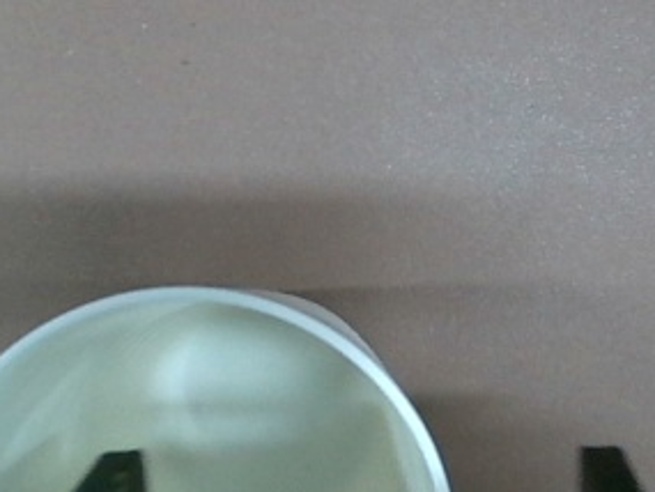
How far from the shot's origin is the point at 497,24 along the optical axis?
19.8cm

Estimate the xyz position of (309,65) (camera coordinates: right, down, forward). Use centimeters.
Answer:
(-0.4, -4.1, 20.2)

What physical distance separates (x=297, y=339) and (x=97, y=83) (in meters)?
0.07

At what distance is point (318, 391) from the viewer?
200mm

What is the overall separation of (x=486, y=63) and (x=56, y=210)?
0.10 m

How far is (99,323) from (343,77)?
0.08 m

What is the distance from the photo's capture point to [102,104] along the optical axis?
8.11 inches

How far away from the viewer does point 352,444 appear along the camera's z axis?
0.20 m

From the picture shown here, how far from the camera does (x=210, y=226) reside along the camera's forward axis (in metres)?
0.21

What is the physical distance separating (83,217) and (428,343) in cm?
8.3

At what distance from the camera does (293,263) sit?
0.673ft

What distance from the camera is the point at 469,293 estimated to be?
202 millimetres

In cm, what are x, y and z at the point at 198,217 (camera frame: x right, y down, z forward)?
(-2.9, -0.7, 20.6)

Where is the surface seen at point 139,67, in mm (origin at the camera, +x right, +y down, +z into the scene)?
(-43, -41, 205)

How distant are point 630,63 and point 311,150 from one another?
0.08 m

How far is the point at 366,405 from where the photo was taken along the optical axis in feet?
0.66

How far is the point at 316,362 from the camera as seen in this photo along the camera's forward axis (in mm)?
200

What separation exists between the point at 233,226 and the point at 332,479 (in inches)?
2.34
